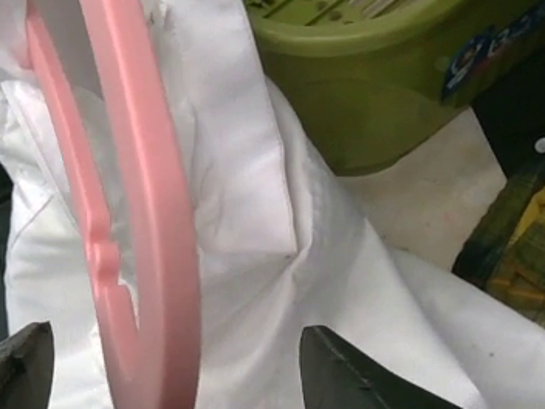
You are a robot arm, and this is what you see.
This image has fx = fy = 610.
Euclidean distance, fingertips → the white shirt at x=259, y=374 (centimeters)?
15.3
